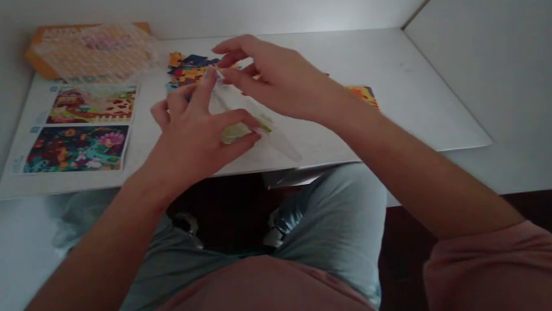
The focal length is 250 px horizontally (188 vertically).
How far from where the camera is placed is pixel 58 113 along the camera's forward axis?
432 mm

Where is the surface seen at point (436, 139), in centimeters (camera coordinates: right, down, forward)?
(32.4, -4.9, 56.4)

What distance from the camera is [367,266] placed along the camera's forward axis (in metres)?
0.536

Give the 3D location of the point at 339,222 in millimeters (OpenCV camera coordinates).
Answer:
(119, 168, 547)

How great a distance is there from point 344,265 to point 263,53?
50.2 centimetres

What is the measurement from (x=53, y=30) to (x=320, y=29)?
589mm

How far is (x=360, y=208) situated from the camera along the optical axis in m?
0.544

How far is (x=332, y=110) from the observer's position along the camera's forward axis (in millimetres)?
232

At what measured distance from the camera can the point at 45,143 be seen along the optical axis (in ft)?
1.328

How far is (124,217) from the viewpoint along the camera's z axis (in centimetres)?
23.3

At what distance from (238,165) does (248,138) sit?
0.615 ft

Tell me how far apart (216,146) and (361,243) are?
0.417m

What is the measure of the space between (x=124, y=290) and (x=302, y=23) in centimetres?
69.4

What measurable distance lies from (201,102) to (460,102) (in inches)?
22.61

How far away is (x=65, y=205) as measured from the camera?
0.477 meters

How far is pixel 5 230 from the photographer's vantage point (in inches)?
13.65

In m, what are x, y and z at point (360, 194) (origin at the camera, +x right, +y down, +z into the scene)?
(0.164, 0.098, 0.555)

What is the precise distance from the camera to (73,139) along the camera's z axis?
41.7 centimetres
